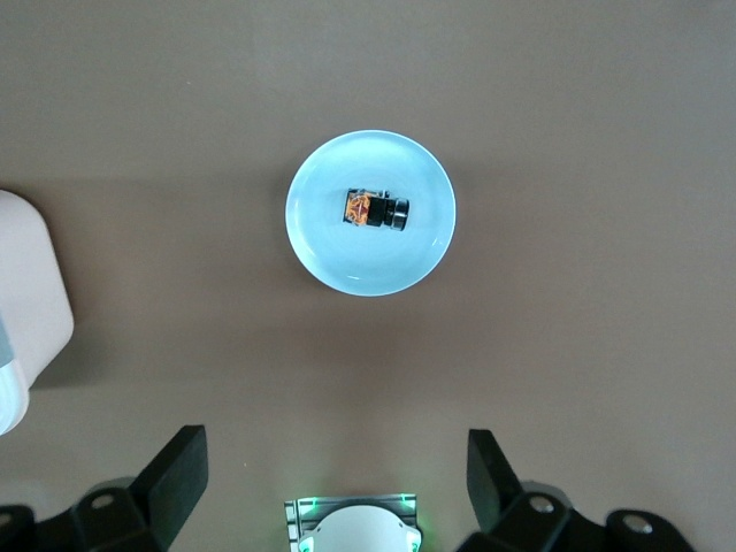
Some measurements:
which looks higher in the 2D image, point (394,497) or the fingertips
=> the fingertips
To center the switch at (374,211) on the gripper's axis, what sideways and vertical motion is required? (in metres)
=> right by 0.017, up by 0.094
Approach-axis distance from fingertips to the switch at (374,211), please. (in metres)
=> 0.321
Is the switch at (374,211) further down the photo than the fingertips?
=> no
